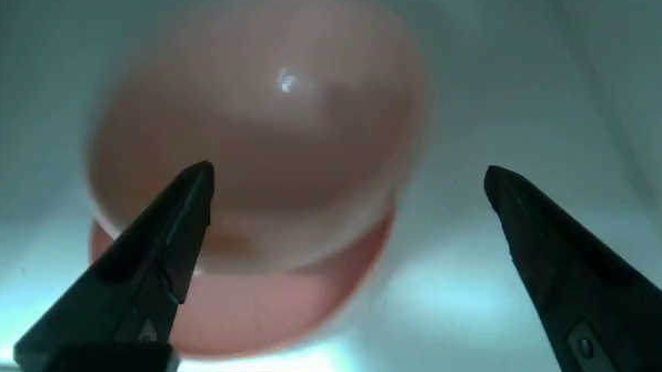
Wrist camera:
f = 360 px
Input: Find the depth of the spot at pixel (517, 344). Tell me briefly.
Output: The camera is separated from the spot at pixel (517, 344) by 17.0 cm.
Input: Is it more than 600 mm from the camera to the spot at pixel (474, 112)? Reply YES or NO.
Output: NO
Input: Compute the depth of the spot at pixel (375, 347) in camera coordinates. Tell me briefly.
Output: Relative to the camera, the spot at pixel (375, 347) sits at a depth of 17.9 cm.
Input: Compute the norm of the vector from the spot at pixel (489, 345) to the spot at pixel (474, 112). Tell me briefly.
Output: Between the spot at pixel (489, 345) and the spot at pixel (474, 112), the distance is 15.4 cm.
